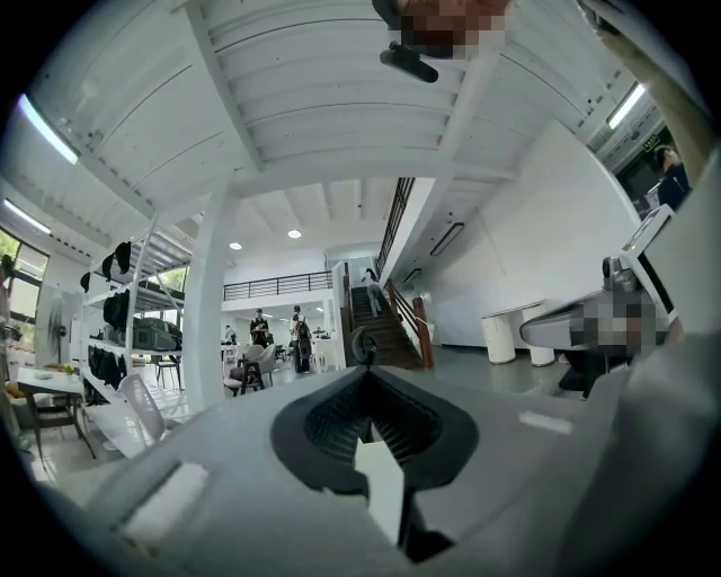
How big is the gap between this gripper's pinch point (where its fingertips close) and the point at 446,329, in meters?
4.58

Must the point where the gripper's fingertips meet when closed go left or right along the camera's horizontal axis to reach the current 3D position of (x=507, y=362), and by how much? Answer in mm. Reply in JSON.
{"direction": "right", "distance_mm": 2072}

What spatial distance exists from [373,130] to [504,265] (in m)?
2.67

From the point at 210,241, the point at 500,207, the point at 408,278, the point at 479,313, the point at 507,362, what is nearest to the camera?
the point at 210,241

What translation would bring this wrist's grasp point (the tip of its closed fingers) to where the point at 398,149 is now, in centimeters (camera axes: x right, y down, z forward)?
(36.6, -148.5, 141.1)

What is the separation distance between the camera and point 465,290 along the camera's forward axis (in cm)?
327.4

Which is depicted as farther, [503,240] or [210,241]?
[503,240]

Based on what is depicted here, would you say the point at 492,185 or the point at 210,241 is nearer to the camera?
the point at 210,241

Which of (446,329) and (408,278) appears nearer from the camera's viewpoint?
(446,329)

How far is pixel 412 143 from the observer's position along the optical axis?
1.49 m

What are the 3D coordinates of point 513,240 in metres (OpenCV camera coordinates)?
(2.276, -0.648, 2.048)

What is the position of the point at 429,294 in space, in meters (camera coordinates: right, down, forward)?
(1.874, 0.324, 4.592)

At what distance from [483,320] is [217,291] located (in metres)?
3.33

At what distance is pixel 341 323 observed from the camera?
278.4 cm

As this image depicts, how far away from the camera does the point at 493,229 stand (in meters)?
2.39

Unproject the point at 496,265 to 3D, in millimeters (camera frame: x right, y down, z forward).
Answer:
(2260, -303, 2452)

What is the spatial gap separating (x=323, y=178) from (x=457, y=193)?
2032 mm

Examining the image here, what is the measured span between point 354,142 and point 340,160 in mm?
258

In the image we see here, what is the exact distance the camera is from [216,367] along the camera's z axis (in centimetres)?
100.7

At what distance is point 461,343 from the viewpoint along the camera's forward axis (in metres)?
3.48

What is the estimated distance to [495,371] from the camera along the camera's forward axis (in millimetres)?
1751

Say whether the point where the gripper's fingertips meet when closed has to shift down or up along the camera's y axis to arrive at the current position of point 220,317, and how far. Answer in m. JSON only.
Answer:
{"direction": "down", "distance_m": 0.233}

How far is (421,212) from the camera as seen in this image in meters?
2.35

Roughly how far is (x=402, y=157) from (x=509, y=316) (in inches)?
106.06

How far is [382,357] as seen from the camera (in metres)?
3.16

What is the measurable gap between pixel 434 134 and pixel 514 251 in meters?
2.01

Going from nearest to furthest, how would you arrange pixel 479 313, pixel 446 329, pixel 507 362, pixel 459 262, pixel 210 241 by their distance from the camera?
pixel 210 241 < pixel 507 362 < pixel 479 313 < pixel 459 262 < pixel 446 329
